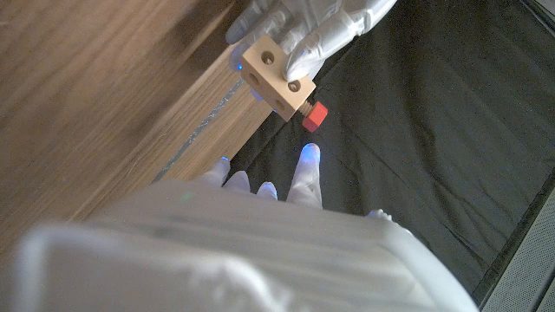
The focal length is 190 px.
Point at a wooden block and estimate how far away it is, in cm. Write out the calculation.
Position in the image: (263, 63)
Edges: (248, 49), (302, 103)
Apparent span = √((302 − 248)² + (103 − 49)²) = 76 px
Actual span ≈ 5.8 cm
Depth = focal length × actual span ÷ apparent span = 190 × 5.8 ÷ 76 = 14.5 cm
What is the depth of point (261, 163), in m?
0.588
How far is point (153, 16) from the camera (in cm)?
16.2
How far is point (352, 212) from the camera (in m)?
0.584
